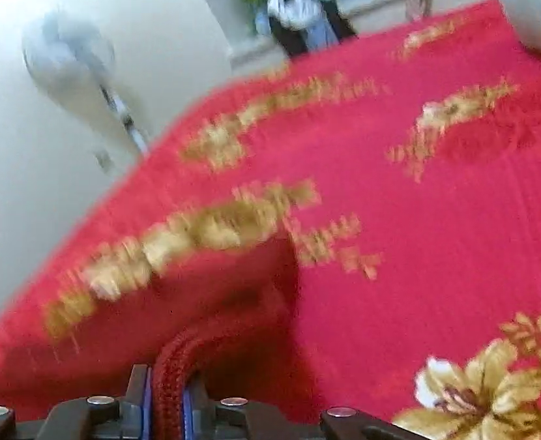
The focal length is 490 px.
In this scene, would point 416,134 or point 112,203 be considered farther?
point 112,203

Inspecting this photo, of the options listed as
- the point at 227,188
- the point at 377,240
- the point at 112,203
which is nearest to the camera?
the point at 377,240

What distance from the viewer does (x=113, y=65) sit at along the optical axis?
2.126m

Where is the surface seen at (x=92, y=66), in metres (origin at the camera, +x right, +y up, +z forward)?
(-0.791, 0.730, 2.085)

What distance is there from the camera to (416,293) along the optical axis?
1.562 feet

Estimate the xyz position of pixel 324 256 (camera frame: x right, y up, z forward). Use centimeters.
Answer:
(6.8, -4.4, 60.2)

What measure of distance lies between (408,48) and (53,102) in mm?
1709

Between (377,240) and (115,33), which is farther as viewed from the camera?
(115,33)

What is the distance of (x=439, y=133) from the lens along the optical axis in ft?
2.496

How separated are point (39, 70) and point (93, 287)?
1.661m

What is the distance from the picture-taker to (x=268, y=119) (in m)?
1.203

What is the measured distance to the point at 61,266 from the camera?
3.182ft

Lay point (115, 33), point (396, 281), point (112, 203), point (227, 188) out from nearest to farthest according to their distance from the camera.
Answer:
1. point (396, 281)
2. point (227, 188)
3. point (112, 203)
4. point (115, 33)

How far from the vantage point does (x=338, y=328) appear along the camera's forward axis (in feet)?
1.570

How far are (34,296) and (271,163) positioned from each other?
0.543 metres

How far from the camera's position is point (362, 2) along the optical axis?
1.956 metres

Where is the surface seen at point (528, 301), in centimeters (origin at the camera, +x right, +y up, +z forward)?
(24.2, -6.7, 40.1)

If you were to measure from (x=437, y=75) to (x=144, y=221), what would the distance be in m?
0.696

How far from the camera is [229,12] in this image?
228.5 centimetres

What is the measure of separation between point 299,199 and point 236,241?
0.119 metres

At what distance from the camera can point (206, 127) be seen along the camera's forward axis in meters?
1.386

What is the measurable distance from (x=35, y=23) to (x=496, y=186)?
2086 mm

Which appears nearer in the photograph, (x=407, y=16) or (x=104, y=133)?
(x=407, y=16)
